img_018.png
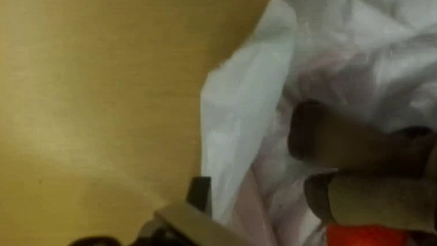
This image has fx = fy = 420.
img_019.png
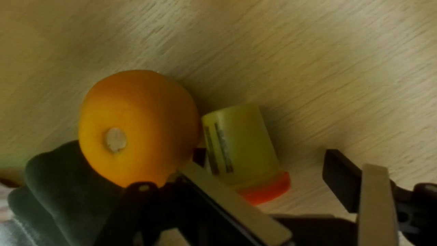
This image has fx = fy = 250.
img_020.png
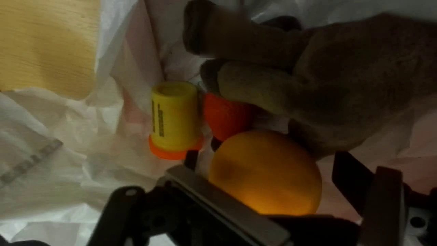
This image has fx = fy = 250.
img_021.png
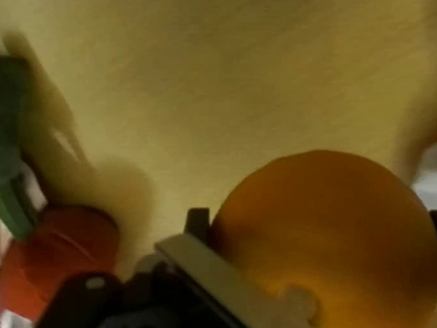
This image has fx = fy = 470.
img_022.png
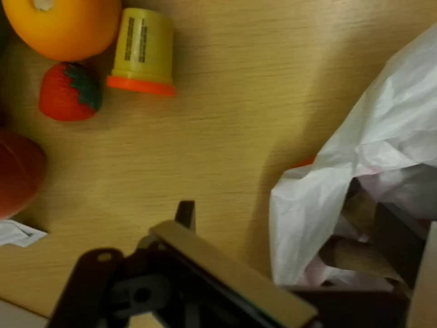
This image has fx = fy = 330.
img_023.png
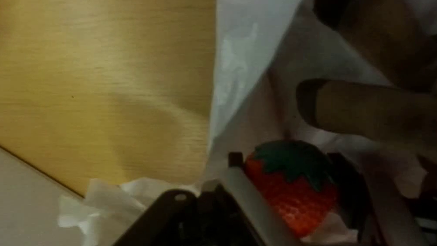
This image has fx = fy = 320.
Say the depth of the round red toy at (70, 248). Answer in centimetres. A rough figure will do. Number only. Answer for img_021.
31
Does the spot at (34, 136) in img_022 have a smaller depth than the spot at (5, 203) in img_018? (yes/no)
Yes.
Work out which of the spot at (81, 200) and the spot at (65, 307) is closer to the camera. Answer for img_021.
spot at (65, 307)
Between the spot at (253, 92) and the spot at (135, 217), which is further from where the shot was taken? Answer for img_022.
spot at (135, 217)
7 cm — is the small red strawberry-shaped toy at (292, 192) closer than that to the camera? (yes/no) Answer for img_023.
No.
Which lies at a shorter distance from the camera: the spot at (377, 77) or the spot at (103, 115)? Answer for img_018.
spot at (377, 77)
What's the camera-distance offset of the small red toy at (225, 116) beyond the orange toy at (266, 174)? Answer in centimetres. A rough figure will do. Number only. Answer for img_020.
5
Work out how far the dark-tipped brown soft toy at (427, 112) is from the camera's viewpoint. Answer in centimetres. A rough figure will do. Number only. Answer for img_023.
12
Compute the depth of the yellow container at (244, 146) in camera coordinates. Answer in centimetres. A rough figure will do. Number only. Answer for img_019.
14
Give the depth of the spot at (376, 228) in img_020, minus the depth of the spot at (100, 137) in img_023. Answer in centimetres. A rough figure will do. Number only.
-21
